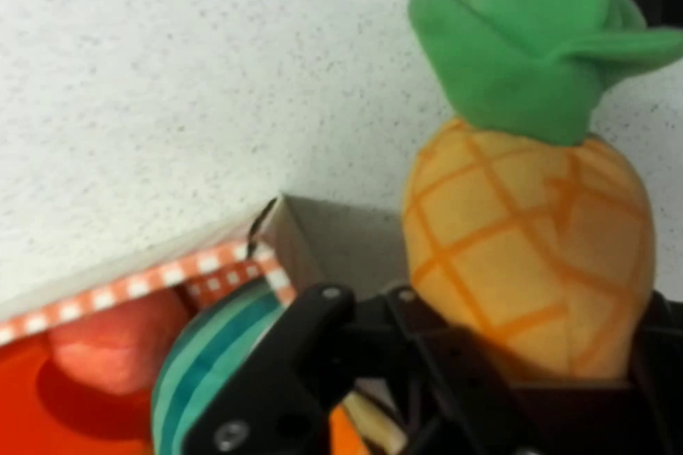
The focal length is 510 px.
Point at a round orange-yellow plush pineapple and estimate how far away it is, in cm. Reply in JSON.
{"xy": [528, 227], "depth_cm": 11.3}
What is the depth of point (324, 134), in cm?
22.5
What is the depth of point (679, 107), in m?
0.23
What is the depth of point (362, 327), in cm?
11.1
